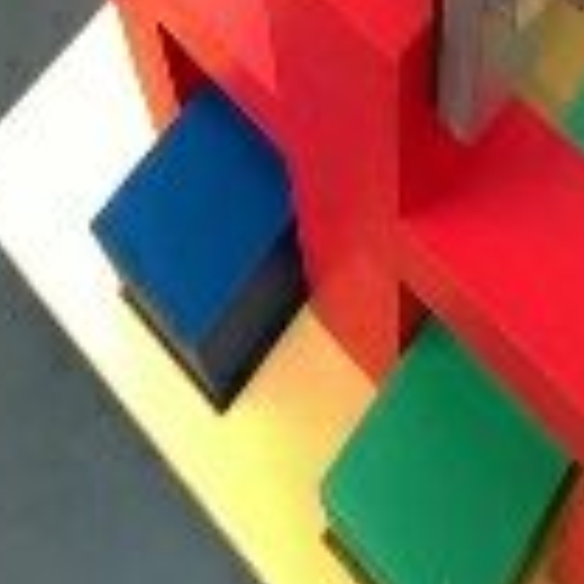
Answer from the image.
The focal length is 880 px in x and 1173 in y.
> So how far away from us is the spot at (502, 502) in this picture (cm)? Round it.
17 centimeters, roughly.
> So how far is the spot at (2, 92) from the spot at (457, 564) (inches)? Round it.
About 9 inches, straight-line.
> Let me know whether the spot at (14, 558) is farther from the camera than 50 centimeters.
no
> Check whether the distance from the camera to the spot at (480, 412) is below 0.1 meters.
no
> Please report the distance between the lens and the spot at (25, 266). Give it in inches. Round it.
Around 9 inches.
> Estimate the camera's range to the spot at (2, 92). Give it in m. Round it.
Its depth is about 0.33 meters.
